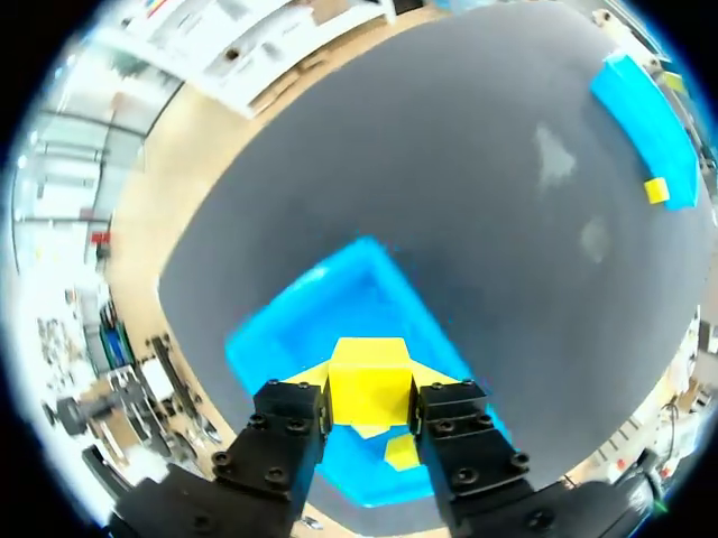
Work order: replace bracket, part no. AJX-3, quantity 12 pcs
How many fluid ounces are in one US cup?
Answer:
8 fluid ounces
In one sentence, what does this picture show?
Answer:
A fisheye view of a black gripper holding a yellow block over a blue bin on a dark grey surface.
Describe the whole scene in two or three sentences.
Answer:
A black two-fingered gripper holds a yellow block above a blue bin on a dark grey surface, with more yellow visible in the bin. Another blue container sits at the upper right with a small yellow block by it. Around the surface are a light wooden-looking floor, white furniture and assorted equipment, all seen through a wide fisheye lens.
Does the camera see the yellow cube @ x=367, y=379 from a shorter distance than the spot at pixel x=433, y=222? Return a boolean.
Answer:
True
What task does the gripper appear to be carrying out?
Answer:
It seems to be picking up or placing yellow blocks at a blue bin.
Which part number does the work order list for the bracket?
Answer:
The work order lists part number AJX-3.
